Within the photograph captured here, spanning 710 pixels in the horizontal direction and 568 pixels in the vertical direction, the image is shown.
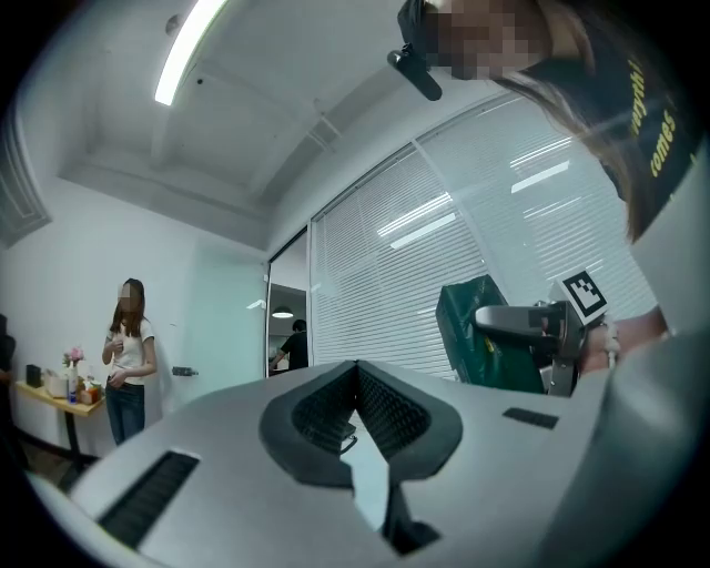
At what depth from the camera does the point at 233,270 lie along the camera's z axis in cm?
166.0

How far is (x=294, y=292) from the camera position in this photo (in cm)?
253.5

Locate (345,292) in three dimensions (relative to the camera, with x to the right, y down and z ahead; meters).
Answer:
(-0.052, 0.059, 1.042)

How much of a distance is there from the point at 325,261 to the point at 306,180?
4.482ft

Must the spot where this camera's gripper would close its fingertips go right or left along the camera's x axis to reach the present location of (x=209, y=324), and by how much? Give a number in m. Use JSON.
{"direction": "left", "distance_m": 1.418}

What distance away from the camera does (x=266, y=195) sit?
2296mm

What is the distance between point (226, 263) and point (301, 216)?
1.000 metres

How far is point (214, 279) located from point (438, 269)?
200.8 cm

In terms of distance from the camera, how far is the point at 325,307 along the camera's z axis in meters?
1.117

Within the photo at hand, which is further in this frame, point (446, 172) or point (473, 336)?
point (446, 172)

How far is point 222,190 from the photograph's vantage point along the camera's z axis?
1857 millimetres

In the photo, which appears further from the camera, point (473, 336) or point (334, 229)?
point (334, 229)

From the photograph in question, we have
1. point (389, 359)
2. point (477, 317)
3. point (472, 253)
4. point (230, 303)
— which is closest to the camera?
point (477, 317)

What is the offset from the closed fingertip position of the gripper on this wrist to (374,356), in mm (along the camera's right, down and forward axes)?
(95, 319, 687)

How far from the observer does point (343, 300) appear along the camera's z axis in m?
1.036

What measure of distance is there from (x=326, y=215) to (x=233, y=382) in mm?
1841

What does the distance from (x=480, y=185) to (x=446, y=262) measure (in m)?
0.430

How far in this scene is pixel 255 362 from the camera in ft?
5.018

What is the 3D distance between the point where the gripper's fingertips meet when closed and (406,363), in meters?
0.686

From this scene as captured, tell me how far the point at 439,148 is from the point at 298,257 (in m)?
2.424

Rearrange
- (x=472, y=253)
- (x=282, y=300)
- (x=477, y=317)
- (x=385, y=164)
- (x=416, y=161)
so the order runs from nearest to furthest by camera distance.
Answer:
(x=477, y=317) → (x=472, y=253) → (x=416, y=161) → (x=385, y=164) → (x=282, y=300)

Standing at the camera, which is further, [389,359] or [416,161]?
[416,161]

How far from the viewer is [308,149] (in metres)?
1.793

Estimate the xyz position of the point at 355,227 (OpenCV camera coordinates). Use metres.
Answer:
(0.011, -0.385, 1.136)

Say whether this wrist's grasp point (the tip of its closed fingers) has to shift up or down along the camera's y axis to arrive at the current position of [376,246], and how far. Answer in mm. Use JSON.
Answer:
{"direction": "up", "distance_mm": 268}

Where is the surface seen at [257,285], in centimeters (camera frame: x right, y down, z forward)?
(-114.4, 3.3, 183.7)

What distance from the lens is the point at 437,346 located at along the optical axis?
619 millimetres
